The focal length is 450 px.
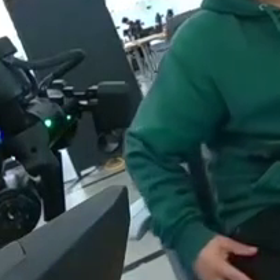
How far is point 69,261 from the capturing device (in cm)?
7.3

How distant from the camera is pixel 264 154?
612mm

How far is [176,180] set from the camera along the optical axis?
2.077ft

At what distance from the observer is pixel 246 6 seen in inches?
23.42

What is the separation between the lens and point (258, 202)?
61.7 cm

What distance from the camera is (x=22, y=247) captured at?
0.075 metres

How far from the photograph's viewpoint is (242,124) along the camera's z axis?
613 mm

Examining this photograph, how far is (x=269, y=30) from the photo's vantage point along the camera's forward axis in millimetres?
593

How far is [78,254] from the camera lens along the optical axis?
77 mm
